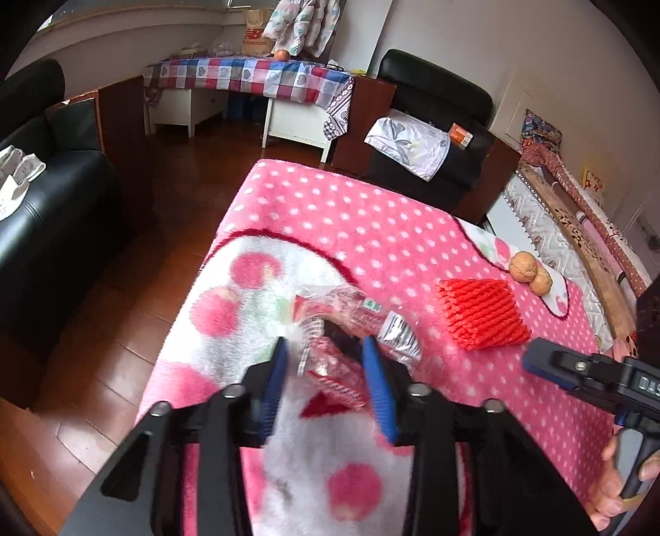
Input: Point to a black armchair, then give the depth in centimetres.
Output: (434,86), 115.9 cm
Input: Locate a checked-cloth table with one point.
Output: (256,78)
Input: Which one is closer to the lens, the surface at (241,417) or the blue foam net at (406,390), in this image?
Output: I don't see a blue foam net.
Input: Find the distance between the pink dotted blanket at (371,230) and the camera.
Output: About 20.7 cm
